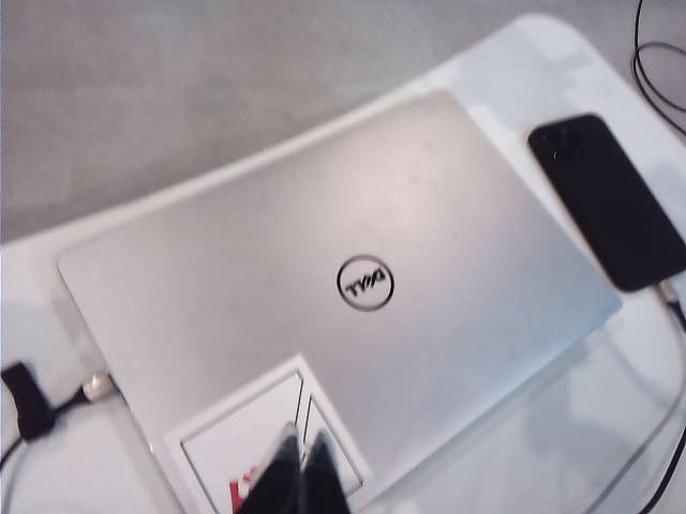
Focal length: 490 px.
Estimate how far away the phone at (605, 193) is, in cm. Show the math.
Real size ≈ 16.0 cm
Edge pixels: (560, 121), (660, 280)
Size in pixels = √((660 - 560)² + (280 - 121)²) = 188 px
Depth = focal length × real size / size in pixels = 490 × 16.0 / 188 = 41.7 cm
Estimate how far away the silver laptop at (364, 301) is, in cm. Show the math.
Real size ≈ 32.2 cm
Edge pixels: (135, 418), (545, 210)
Size in pixels = √((545 - 135)² + (418 - 210)²) = 460 px
Depth = focal length × real size / size in pixels = 490 × 32.2 / 460 = 34.3 cm
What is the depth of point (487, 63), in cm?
46.5
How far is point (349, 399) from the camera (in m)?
0.302
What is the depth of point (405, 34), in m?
1.413
